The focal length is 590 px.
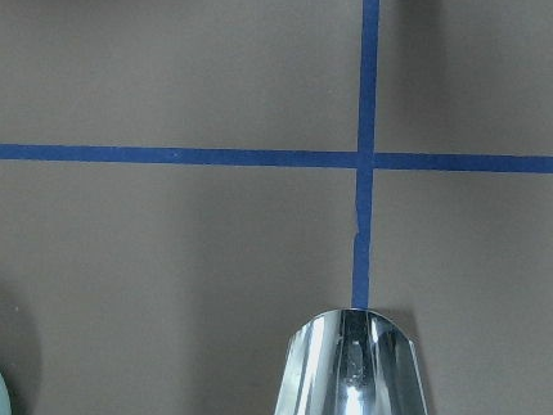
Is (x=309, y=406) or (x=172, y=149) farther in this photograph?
(x=172, y=149)

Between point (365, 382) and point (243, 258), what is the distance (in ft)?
0.34

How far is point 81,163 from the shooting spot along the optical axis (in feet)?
1.30

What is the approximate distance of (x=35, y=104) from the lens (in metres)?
0.40

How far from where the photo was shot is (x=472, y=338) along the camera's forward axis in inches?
13.65

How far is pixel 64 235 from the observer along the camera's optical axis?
39.8 centimetres

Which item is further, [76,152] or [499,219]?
[76,152]

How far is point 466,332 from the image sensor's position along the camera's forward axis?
347mm

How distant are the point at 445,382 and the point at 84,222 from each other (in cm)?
24.6

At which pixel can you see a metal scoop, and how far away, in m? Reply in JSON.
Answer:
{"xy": [353, 401], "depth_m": 0.340}

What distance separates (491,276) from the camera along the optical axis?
34.4 cm

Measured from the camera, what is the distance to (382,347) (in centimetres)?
34.3

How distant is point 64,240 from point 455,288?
0.815 feet

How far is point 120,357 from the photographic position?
0.39 metres

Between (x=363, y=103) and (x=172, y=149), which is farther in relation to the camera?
(x=172, y=149)

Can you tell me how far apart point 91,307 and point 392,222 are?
0.652 ft

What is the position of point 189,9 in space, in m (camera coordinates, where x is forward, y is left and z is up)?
(0.381, 0.055, 0.127)

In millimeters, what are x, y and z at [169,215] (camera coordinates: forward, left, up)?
(384, 67, -5)
